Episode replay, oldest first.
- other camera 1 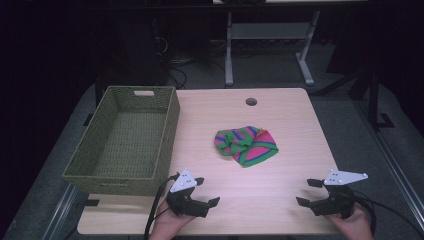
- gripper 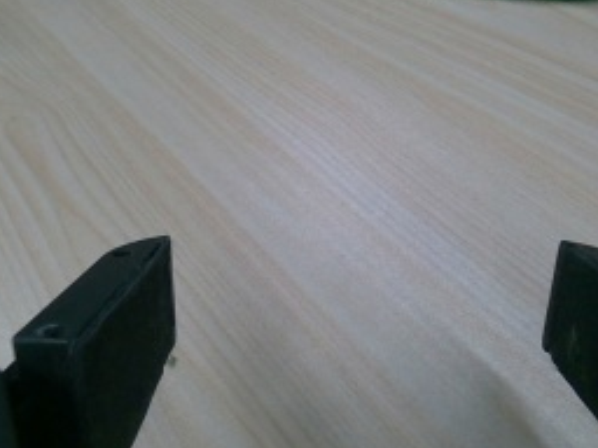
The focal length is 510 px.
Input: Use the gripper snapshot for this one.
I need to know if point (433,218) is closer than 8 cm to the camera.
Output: no
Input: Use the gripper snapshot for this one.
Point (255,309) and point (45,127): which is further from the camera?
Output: Point (45,127) sits farther back.
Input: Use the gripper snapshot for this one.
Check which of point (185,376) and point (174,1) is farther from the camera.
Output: Point (174,1), it's more distant.
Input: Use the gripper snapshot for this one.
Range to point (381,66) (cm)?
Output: 18.3 cm.
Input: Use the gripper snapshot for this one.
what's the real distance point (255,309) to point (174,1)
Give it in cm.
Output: It's about 15.8 cm.
